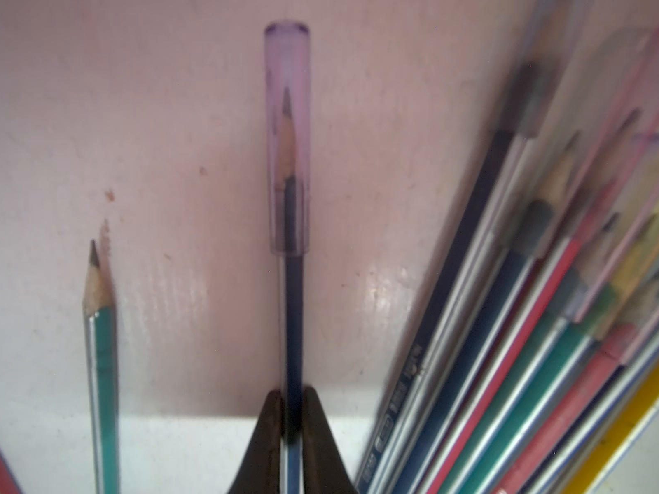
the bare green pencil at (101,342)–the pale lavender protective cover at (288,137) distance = 8 cm
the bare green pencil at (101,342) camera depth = 8 cm
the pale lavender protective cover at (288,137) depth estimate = 7 cm
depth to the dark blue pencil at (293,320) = 8 cm
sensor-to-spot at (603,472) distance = 12 cm
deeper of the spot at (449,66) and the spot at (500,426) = the spot at (500,426)
